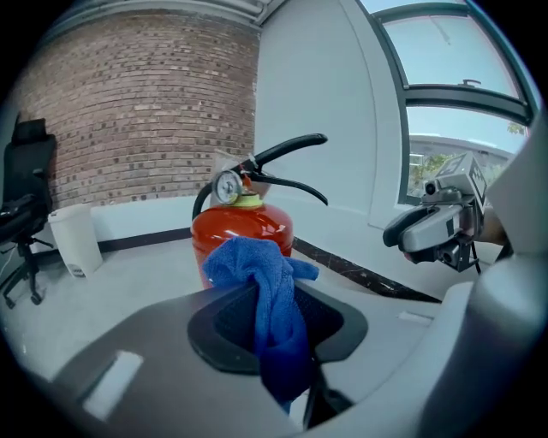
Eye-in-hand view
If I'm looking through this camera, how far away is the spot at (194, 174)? The camera is 937 millimeters from the spot at (194, 174).
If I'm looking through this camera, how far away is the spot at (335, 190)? The camera is 606 millimeters from the spot at (335, 190).
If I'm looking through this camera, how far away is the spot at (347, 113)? The camera is 472 millimeters from the spot at (347, 113).
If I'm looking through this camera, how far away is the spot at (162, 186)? The camera is 808 millimeters from the spot at (162, 186).
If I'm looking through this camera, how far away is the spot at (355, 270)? The camera is 537 millimeters from the spot at (355, 270).
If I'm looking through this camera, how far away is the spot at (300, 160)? The camera is 758 millimeters from the spot at (300, 160).
